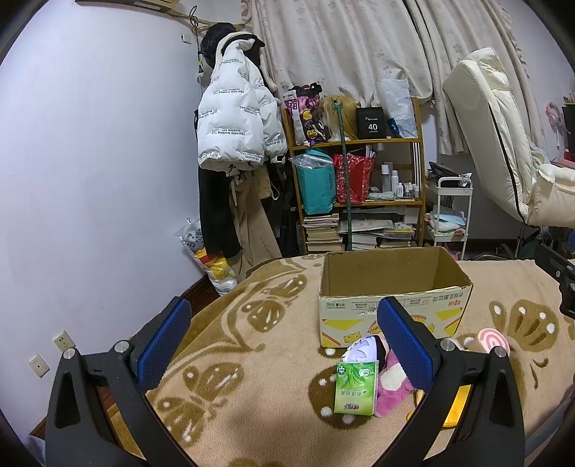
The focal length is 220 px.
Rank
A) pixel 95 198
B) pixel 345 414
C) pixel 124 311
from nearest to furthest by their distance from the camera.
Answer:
pixel 345 414 < pixel 95 198 < pixel 124 311

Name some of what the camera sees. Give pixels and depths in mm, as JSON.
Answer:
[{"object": "green tissue pack", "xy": [356, 388], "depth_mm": 213}]

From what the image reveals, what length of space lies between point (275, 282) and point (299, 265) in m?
0.104

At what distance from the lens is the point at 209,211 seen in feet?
3.458

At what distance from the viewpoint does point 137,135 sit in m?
0.860

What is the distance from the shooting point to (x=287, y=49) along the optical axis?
103.2 centimetres

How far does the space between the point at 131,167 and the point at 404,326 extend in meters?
1.171

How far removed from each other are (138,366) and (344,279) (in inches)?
16.33

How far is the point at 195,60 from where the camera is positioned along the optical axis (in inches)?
42.97

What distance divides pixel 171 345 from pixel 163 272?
1165 millimetres

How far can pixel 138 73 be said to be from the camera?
0.753 m

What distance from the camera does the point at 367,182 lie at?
3.517 ft

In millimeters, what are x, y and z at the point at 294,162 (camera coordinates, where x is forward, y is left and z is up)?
(1069, -48, 358)

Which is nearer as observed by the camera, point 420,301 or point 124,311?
point 420,301

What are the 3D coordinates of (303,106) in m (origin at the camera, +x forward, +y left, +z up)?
(0.955, -0.095, 0.627)

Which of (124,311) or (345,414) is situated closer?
(345,414)

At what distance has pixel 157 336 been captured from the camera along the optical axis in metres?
0.069

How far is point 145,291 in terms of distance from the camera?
3.123 feet
